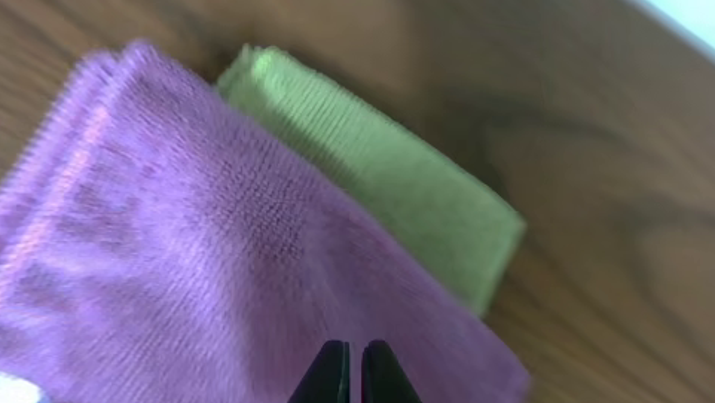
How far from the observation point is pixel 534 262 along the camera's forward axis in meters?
0.20

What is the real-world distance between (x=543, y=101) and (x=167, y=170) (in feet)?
0.53

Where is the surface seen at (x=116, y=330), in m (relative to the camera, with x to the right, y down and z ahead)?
(-0.063, 0.034, 0.126)

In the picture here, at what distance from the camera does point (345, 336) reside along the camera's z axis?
5.29 inches

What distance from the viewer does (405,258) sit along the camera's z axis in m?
0.14

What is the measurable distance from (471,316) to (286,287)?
0.06 meters

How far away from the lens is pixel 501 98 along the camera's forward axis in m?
0.21

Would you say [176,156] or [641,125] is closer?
[176,156]

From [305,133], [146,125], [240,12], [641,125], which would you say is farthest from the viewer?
[641,125]

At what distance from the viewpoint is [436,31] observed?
7.95 inches

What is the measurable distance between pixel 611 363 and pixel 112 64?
220 millimetres

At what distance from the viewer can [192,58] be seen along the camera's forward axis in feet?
0.59

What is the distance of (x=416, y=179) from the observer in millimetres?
170

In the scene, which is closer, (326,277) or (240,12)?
(326,277)

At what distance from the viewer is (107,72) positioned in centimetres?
11.7

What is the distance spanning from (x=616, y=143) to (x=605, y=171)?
1.5cm

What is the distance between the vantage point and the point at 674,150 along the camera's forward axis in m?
0.23

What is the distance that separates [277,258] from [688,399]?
20.5cm

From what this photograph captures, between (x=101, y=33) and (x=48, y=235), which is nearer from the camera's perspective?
(x=48, y=235)

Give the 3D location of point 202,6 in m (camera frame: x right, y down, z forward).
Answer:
(-0.059, -0.074, 0.181)

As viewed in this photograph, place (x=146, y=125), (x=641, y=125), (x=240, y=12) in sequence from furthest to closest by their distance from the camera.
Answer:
(x=641, y=125), (x=240, y=12), (x=146, y=125)

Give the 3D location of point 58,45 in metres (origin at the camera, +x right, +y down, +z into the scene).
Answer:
(-0.106, -0.056, 0.168)

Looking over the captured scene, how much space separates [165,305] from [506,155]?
0.478ft
